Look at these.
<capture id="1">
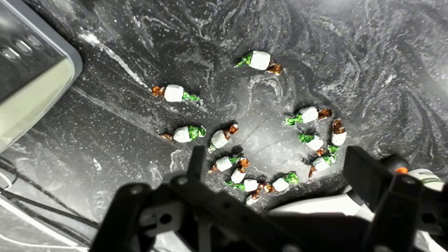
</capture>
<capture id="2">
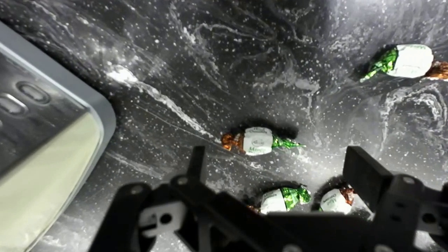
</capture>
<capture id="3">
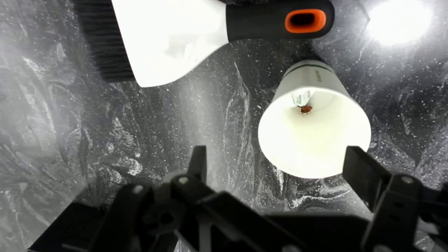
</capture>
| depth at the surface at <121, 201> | 9.9 cm. |
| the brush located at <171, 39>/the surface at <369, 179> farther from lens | The brush located at <171, 39>. |
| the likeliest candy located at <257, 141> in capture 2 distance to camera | 18.8 cm. |
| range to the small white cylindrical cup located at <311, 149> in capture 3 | 24.0 cm. |
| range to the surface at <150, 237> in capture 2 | 10.7 cm. |
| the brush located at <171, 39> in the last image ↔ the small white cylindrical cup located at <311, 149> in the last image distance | 18.2 cm. |
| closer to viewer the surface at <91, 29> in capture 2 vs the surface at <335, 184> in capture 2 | The surface at <91, 29> in capture 2. |
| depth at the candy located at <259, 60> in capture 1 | 30.0 cm. |
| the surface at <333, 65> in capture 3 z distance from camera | 28.2 cm. |
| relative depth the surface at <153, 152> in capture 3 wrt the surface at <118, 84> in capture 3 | 5.5 cm. |
